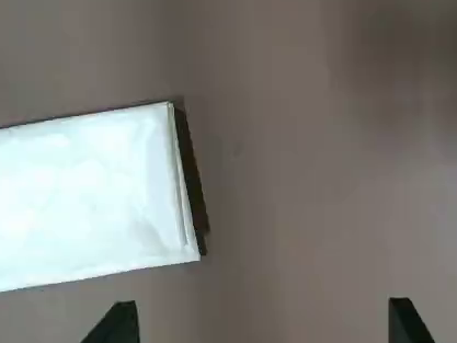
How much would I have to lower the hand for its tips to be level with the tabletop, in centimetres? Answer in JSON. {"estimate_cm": 48.0}
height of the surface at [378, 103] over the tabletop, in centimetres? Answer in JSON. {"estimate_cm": 0.0}
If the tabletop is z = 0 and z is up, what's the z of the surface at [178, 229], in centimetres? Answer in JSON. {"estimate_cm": 1.7}
